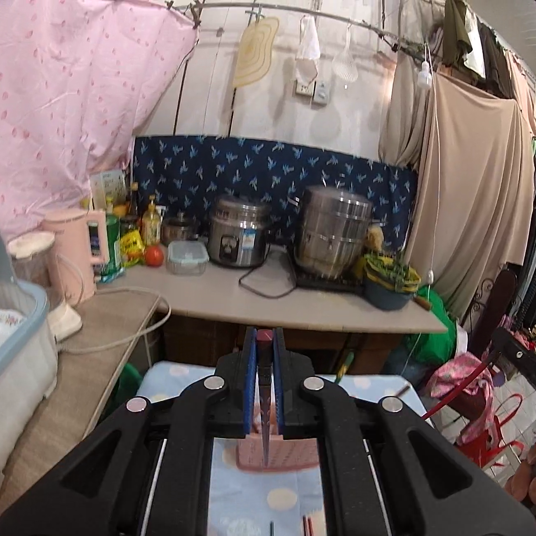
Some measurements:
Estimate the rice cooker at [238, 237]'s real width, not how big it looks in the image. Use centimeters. 22.1 cm
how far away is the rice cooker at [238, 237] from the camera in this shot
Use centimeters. 93.7 cm
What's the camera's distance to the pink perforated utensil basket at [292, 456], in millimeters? 318 mm
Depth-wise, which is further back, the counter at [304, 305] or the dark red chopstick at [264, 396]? the counter
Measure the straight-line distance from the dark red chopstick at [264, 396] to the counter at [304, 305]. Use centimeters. 74.5 cm
